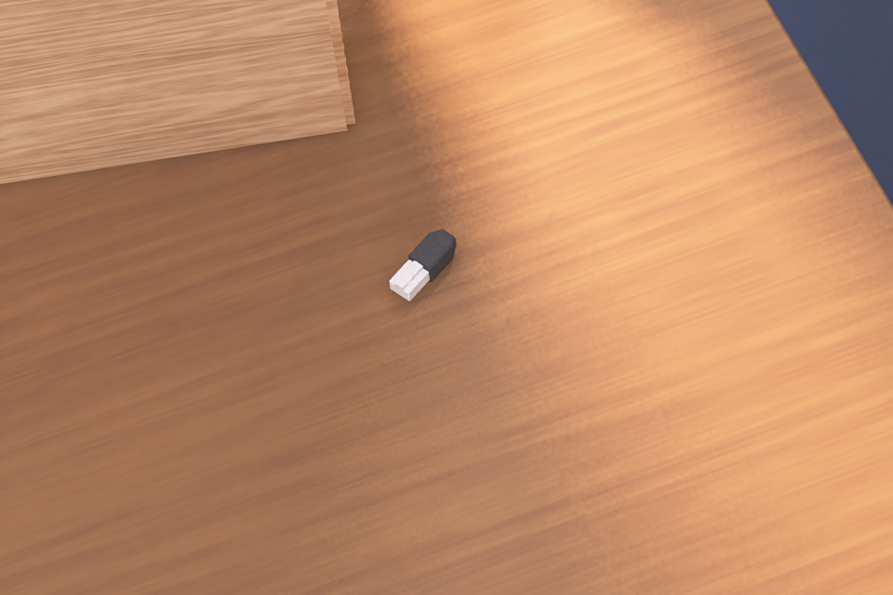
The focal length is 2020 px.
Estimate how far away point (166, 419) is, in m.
0.911
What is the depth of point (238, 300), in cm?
94.2
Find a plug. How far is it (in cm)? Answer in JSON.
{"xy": [424, 263], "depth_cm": 93.0}
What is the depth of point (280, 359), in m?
0.924
